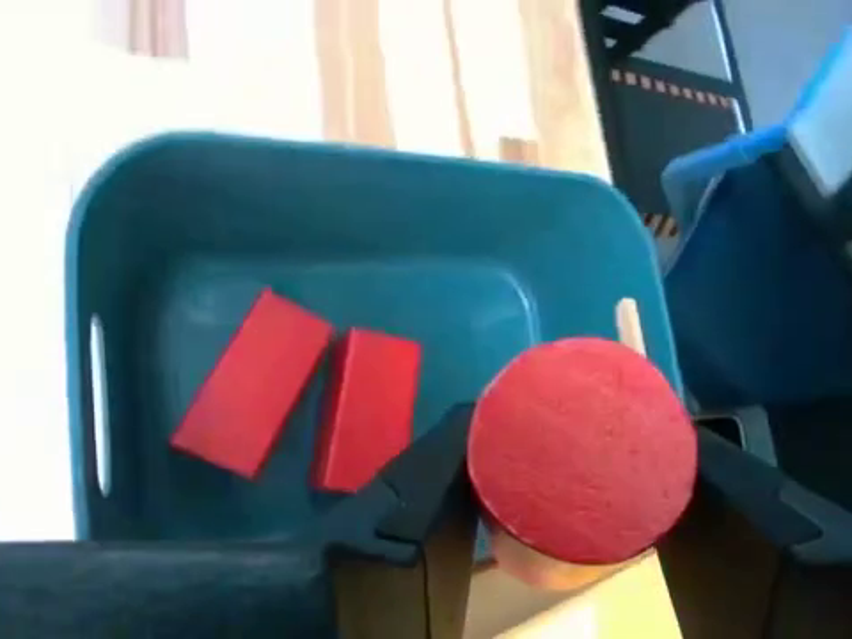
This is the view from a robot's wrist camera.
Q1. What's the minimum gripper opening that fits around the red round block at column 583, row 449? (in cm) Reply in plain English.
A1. Width-wise, the red round block at column 583, row 449 comes in at 2.9 cm.

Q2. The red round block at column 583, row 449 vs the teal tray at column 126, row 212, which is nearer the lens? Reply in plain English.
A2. Comparing the red round block at column 583, row 449 with the teal tray at column 126, row 212, the nearer to the camera is the red round block.

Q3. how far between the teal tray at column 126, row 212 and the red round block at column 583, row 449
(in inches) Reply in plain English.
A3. A string stretched from the teal tray at column 126, row 212 to the red round block at column 583, row 449 would measure 6.1 in.

